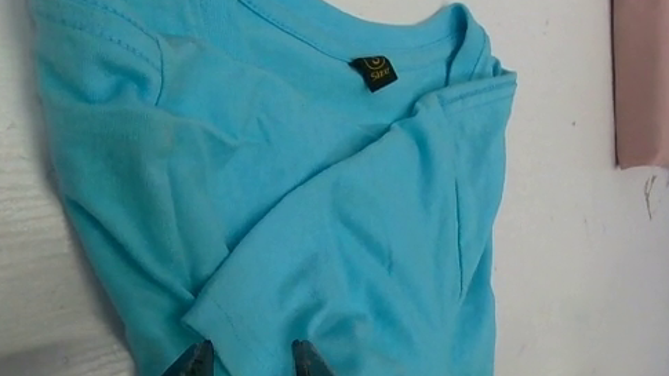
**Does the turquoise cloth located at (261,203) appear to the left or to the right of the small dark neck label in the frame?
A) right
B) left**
B

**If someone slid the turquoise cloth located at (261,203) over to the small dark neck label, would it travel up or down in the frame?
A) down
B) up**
B

